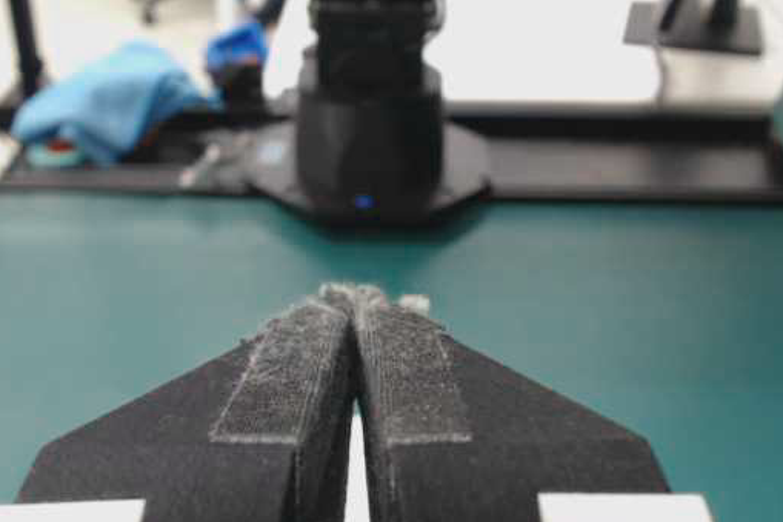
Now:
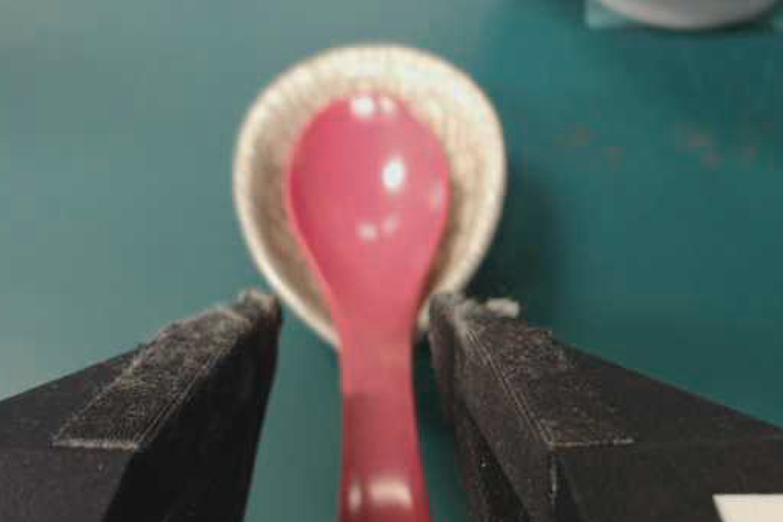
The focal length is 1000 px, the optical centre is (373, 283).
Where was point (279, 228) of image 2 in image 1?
out of view
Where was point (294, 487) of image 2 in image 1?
out of view
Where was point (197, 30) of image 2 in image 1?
out of view
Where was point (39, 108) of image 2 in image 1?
out of view
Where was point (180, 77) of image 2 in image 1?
out of view
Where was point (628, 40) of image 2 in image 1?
out of view
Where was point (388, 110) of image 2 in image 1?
out of view
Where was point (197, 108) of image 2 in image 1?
out of view
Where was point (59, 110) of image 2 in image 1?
out of view
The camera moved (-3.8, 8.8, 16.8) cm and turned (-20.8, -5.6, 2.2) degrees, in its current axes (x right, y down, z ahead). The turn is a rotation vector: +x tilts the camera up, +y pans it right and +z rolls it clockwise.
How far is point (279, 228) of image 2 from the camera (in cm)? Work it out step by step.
In image 1: out of view, so can't triangulate
Estimated depth ~ 22.8 cm
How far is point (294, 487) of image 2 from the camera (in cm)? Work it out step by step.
In image 1: out of view, so can't triangulate
Estimated depth ~ 21.3 cm
